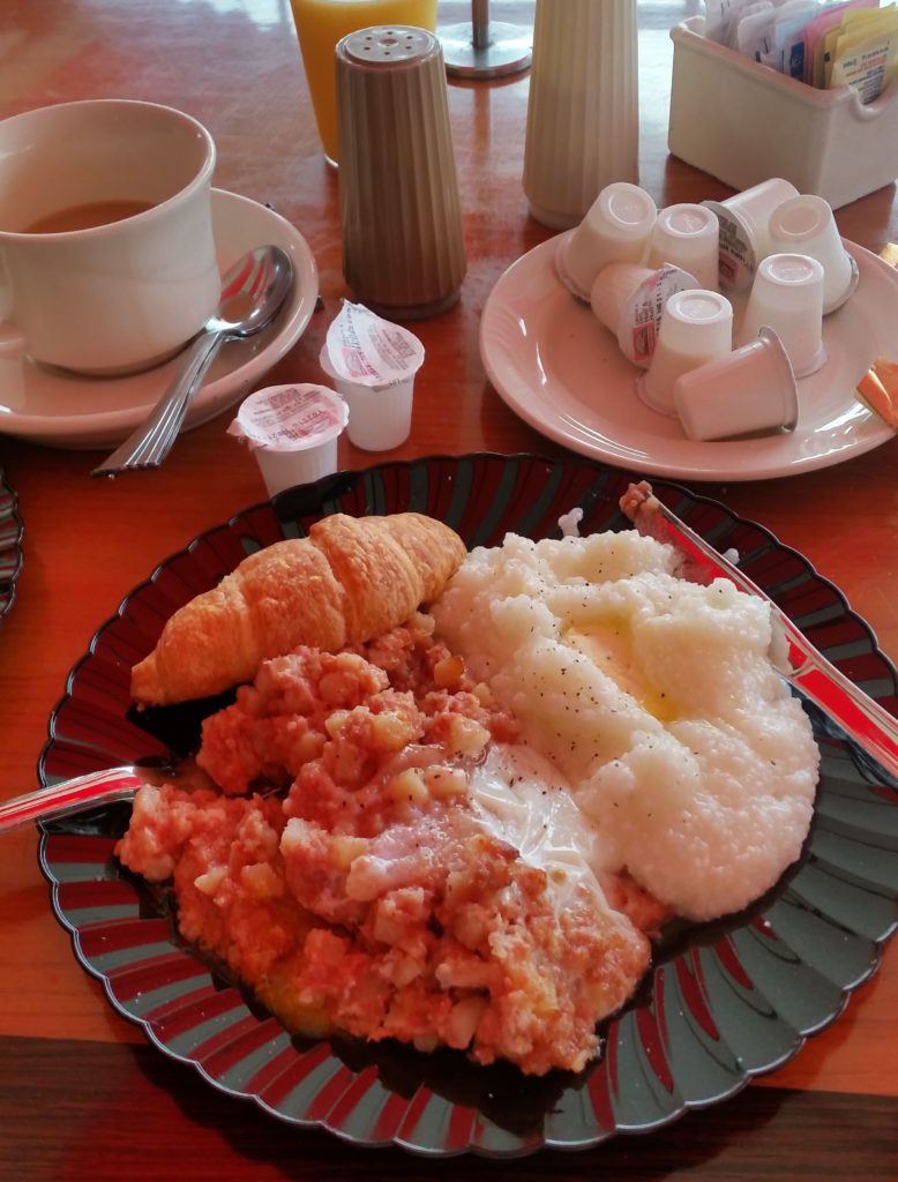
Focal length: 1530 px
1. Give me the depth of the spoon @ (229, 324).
Depth: 555 millimeters.
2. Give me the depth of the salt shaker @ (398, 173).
Depth: 558 millimeters.
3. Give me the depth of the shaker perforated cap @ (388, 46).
Depth: 542 millimeters.
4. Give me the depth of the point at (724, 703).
Depth: 430 millimeters.
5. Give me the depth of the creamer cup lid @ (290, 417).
Depth: 502 millimeters.
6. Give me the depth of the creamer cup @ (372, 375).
Depth: 515 millimeters.
